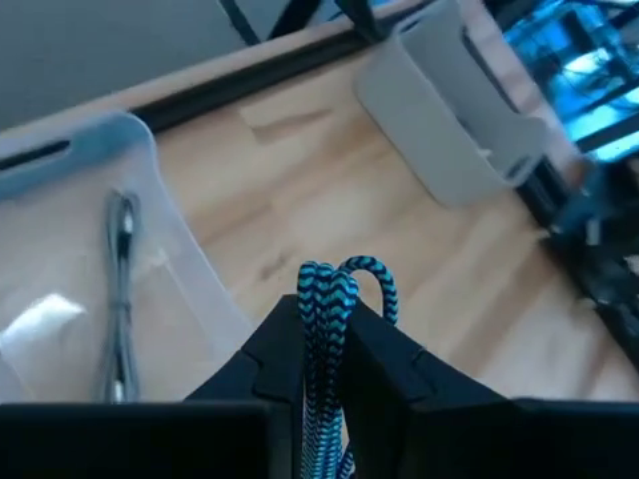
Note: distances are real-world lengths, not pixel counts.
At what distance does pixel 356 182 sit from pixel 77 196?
0.839 ft

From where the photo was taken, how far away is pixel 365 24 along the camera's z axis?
0.472 m

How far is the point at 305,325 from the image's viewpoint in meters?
0.089

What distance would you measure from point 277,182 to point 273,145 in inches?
1.47

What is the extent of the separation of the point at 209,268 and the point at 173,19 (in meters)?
1.271

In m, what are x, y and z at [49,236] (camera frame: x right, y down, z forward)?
(-0.188, -0.002, 0.283)

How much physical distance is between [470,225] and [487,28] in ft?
1.079

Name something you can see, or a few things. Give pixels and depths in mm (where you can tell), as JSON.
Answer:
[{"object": "grey cable", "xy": [121, 240]}, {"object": "bin", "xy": [40, 268], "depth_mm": 276}]

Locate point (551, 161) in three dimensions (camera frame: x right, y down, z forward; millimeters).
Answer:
(298, -101, 584)

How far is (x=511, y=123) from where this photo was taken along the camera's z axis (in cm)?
50.2

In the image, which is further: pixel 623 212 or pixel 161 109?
pixel 623 212

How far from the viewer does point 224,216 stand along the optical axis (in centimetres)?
35.8

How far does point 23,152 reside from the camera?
230 mm

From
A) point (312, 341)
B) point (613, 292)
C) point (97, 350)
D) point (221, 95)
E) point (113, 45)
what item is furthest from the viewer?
point (113, 45)

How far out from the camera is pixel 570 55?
233.5 cm

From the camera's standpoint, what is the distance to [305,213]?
39.9 centimetres

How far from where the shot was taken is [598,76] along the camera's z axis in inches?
91.54

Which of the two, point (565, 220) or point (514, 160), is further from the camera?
point (565, 220)
